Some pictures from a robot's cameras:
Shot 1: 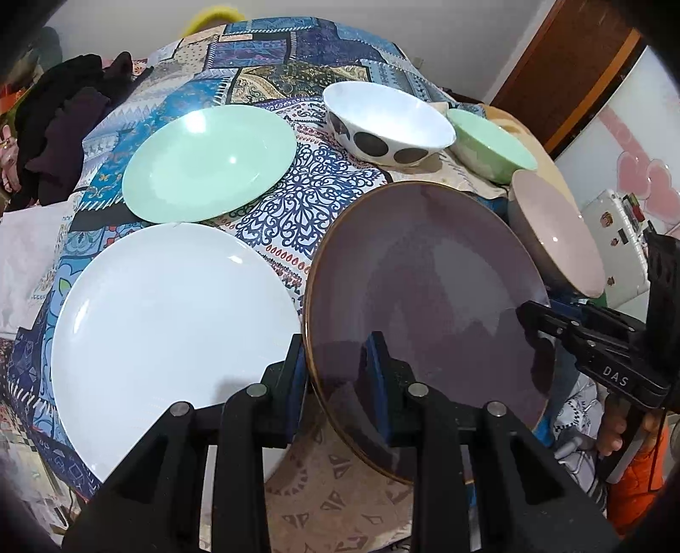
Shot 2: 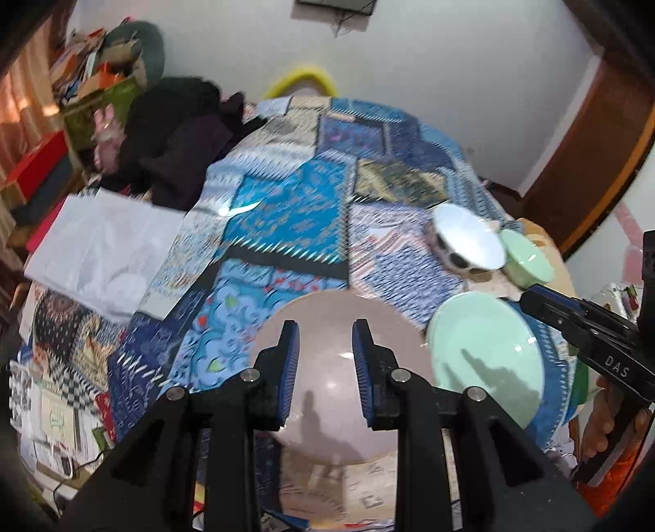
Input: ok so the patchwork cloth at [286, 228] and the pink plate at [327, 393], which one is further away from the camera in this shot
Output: patchwork cloth
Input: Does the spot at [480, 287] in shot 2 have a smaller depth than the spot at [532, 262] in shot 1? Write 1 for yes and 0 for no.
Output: 0
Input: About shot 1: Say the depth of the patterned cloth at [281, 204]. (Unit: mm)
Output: 192
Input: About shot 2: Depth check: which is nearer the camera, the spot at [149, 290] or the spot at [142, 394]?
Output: spot at [142, 394]
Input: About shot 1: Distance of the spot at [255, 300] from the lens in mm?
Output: 150
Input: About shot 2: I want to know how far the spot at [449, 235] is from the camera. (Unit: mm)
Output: 396
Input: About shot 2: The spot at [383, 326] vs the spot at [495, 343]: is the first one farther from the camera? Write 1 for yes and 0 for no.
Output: 0
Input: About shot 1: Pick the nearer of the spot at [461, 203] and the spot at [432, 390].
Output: spot at [432, 390]
